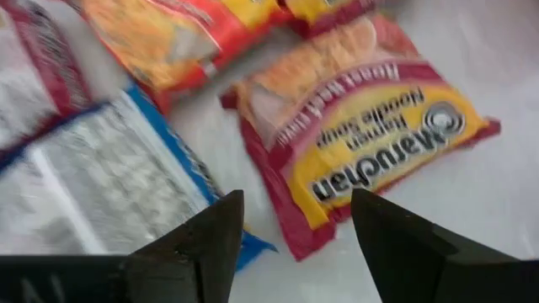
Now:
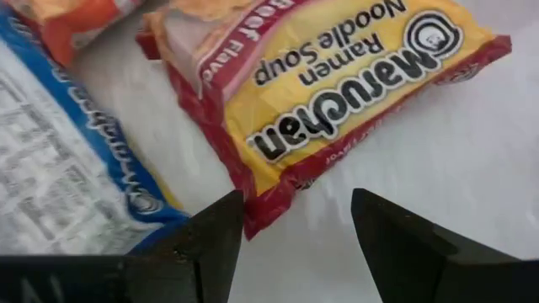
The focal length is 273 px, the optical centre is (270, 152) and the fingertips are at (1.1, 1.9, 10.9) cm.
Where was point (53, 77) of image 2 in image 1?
[169, 134]
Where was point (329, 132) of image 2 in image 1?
[366, 185]
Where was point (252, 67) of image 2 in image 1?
[314, 134]
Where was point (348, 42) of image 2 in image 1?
[382, 120]
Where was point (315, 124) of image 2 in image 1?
[356, 178]
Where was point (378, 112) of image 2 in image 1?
[402, 173]
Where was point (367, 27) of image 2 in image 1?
[396, 110]
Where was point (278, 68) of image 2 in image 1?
[332, 136]
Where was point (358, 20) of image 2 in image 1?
[390, 104]
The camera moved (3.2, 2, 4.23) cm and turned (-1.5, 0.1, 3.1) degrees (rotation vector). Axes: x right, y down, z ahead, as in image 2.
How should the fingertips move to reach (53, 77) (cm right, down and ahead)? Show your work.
In image 1: (169, 134)
Lens distortion: small
Corrected for the turn = (169, 134) rotated by (1.5, -0.1, -3.1) degrees = (167, 132)
Parallax in x = 167 - 53 = 114 px
Pixels from centre = 167 - 270 = -103 px
Depth = (focal length · move right - pixels from centre · move ahead) / parallax = (273 · 3.2 - (-103) · 4.23) / 114 = (873.6 - (-435.69)) / 114 = 1309.29 / 114 = 11.5 cm
Right of the camera ≈ -9.3 cm
Down from the camera ≈ -3.2 cm
Offset = (right, down, depth) - fingertips = (-9.3, -3.2, 11.5) - (1.1, 1.9, 10.9) = (-10.4, -5.1, 0.6) cm
Between the fingers? no
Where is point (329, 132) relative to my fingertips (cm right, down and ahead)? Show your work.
In image 1: (366, 185)
Lens distortion: small
Corrected for the turn = (366, 185) rotated by (1.5, -0.1, -3.1) degrees = (367, 173)
Parallax in y = 173 - 132 = 41 px
Pixels from centre = 173 - 152 = 21 px
Depth = (focal length · move down - pixels from centre · move ahead) / parallax = (273 · 2 - 21 · 4.23) / 41 = (546 - 88.83) / 41 = 457.17 / 41 = 11.2 cm
Right of the camera = (x - centre x) · depth / focal length = (329 - 270) · 11.2 / 273 = 2.4 cm
Down from the camera = (y - centre y) · depth / focal length = (132 - 152) · 11.2 / 273 = -0.8 cm
Offset = (right, down, depth) - fingertips = (2.4, -0.8, 11.2) - (1.1, 1.9, 10.9) = (1.3, -2.7, 0.3) cm
Between the fingers? no
